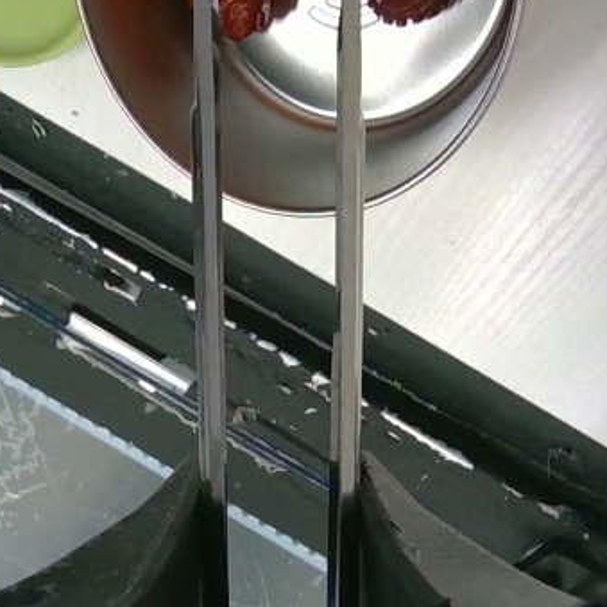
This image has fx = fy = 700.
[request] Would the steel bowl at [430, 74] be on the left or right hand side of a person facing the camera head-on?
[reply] left
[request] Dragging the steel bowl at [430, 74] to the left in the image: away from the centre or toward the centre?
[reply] toward the centre
